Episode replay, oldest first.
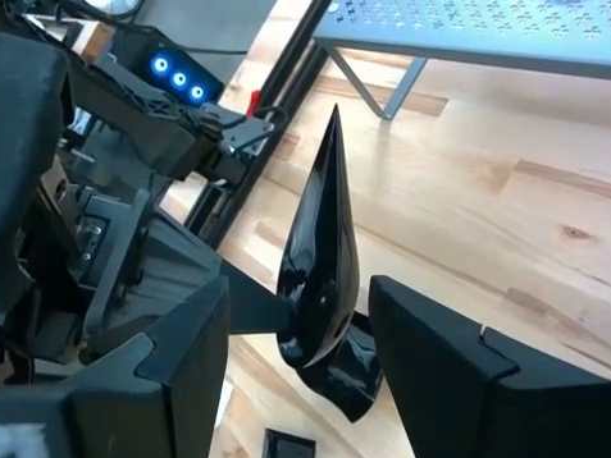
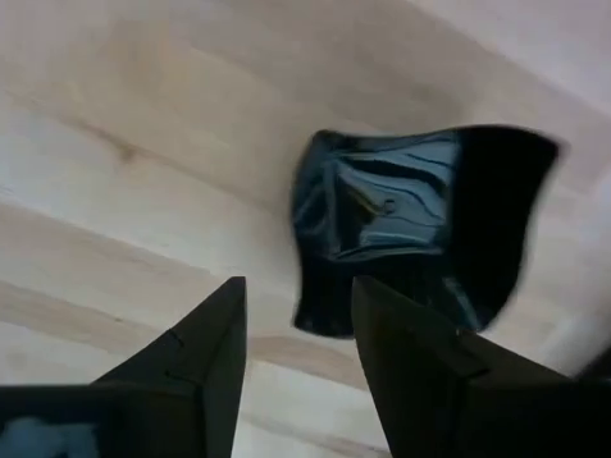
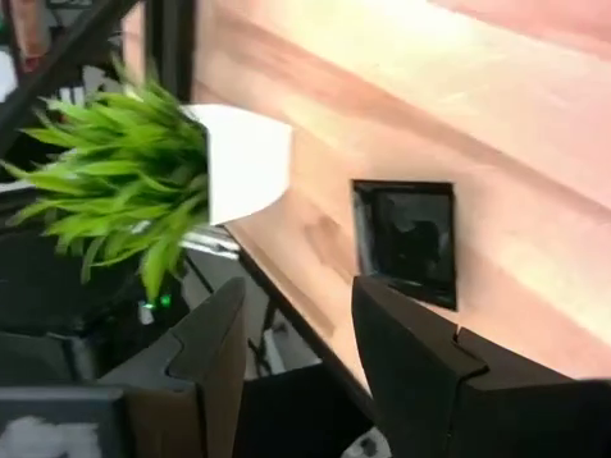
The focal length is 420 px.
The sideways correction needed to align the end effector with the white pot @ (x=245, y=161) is 26 millimetres to the left.
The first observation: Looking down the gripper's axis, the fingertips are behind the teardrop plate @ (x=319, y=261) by 44 millimetres.
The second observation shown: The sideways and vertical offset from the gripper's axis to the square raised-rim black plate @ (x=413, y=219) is 47 millimetres to the right and 0 millimetres up.
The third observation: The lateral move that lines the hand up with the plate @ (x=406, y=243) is 60 millimetres to the right.
